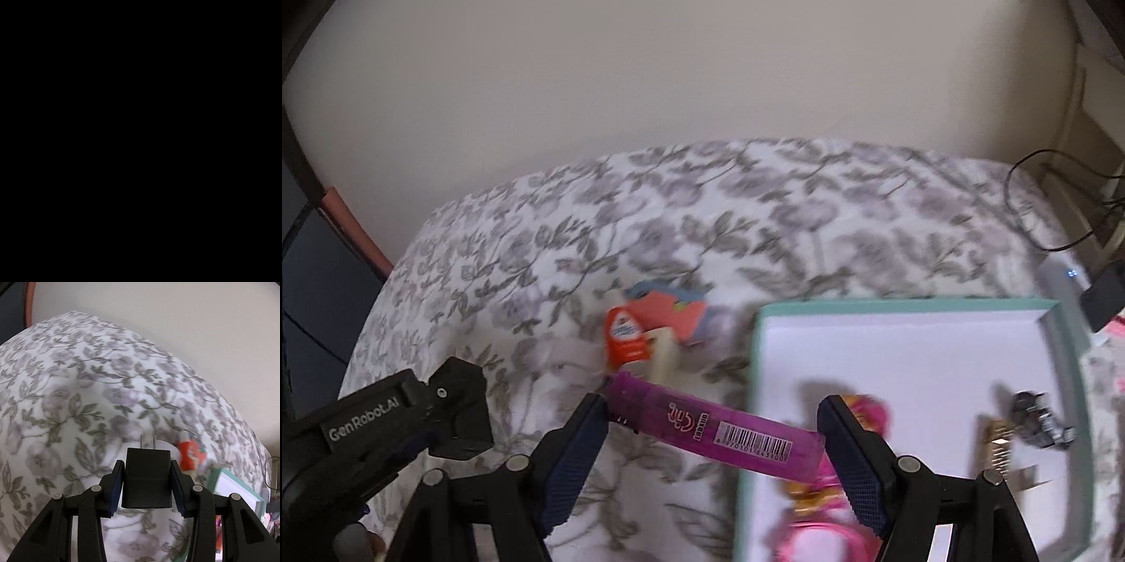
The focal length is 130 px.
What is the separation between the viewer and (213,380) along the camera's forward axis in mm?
399

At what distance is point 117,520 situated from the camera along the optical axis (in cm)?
16.2

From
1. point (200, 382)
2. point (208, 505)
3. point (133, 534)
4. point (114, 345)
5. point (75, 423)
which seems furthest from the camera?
point (200, 382)

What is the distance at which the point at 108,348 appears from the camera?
1.094 feet

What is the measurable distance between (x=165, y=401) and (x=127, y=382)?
0.10 m

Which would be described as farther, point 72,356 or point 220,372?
point 220,372

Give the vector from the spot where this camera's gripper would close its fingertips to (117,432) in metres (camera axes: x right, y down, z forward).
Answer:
(-0.045, -0.025, 0.101)

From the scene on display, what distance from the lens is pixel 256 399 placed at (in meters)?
0.34

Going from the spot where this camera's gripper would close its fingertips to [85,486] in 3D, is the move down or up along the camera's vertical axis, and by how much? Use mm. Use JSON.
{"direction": "down", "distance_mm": 53}

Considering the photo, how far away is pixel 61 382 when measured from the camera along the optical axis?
236 mm

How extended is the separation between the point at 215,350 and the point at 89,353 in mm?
385

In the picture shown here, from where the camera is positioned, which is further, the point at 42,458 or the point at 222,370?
the point at 222,370

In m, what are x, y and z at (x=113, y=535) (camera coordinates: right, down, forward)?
(-0.044, 0.175, 0.145)

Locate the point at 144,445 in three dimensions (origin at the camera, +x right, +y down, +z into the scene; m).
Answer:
(0.008, 0.042, 0.233)

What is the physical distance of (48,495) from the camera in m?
0.14

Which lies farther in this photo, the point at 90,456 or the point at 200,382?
the point at 200,382

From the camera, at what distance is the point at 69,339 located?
31.4 centimetres

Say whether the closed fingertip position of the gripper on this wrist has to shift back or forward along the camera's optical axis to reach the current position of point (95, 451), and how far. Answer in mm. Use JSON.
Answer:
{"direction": "forward", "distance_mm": 74}

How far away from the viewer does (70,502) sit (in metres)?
0.06

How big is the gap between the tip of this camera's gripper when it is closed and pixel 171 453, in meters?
0.07

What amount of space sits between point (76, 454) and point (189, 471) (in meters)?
0.18

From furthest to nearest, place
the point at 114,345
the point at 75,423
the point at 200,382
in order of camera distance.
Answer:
the point at 200,382
the point at 114,345
the point at 75,423

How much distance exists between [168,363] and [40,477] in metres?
0.43

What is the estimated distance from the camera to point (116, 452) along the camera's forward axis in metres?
0.21

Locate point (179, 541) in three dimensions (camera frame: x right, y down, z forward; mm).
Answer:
(71, 222, 162)

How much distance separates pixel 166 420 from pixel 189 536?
251 millimetres

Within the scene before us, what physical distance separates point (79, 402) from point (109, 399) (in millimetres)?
59
